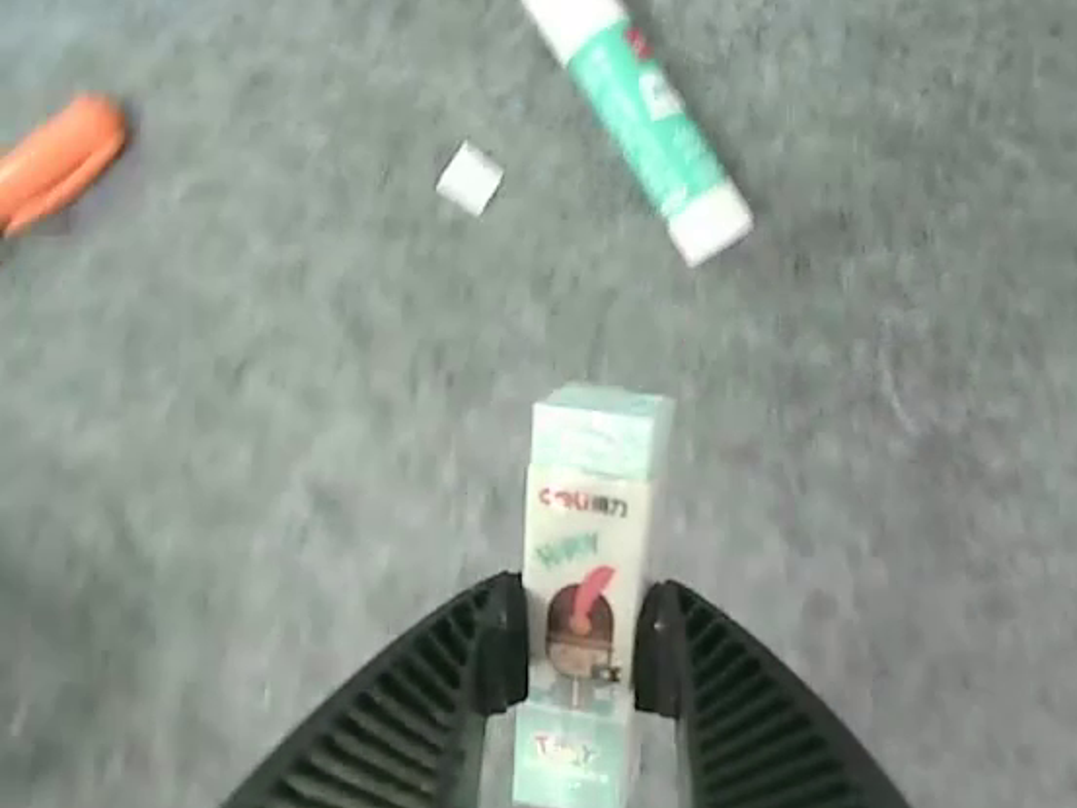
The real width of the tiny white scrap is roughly 15 millimetres.
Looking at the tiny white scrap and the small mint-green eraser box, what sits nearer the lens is the small mint-green eraser box.
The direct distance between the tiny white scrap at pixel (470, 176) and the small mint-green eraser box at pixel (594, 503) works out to 151 millimetres.
